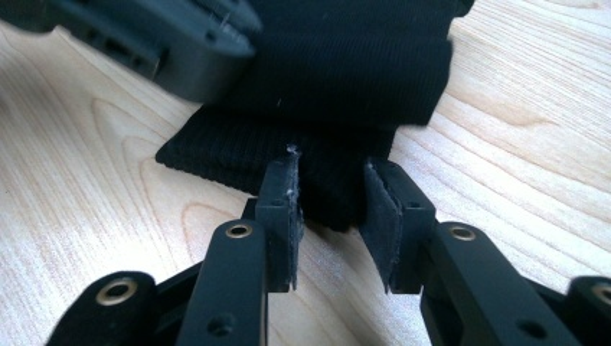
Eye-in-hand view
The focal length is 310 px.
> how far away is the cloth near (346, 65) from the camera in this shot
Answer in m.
The cloth near (346, 65) sits about 0.101 m away.
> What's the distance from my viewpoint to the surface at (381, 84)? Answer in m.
Roughly 0.099 m from the viewpoint.
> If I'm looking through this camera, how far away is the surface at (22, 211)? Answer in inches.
The surface at (22, 211) sits about 4.5 in away.
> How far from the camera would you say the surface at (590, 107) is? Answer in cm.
The depth is 13.3 cm.
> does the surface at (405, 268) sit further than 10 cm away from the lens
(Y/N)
N.
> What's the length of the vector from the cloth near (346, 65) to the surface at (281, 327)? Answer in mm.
They're about 84 mm apart.
